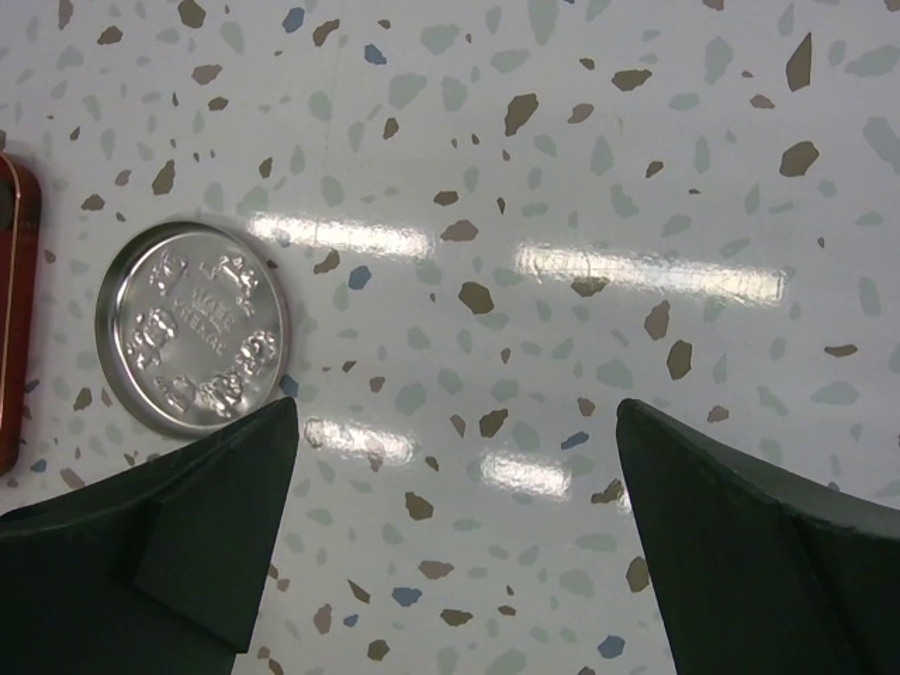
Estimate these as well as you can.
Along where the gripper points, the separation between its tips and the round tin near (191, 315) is 158mm.
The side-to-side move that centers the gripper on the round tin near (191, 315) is 171mm to the left.
